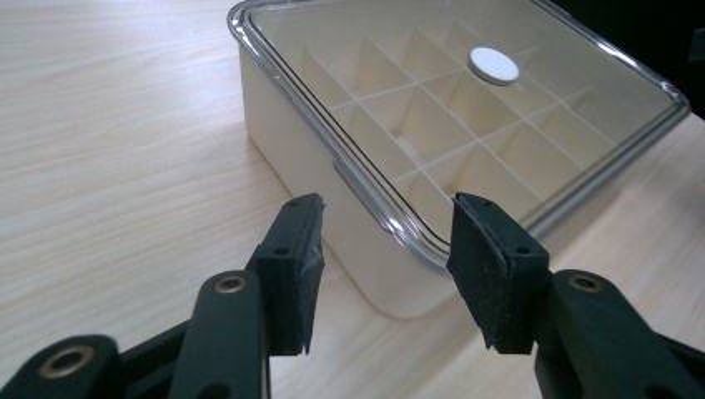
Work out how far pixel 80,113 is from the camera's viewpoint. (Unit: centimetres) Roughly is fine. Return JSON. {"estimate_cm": 24}
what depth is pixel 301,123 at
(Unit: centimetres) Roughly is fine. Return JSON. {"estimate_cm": 18}
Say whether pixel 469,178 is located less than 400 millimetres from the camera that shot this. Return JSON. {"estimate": true}
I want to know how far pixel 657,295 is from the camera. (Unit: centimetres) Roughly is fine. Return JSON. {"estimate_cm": 27}
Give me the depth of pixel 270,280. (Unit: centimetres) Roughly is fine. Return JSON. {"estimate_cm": 7}
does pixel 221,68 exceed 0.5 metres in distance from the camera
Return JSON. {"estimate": false}
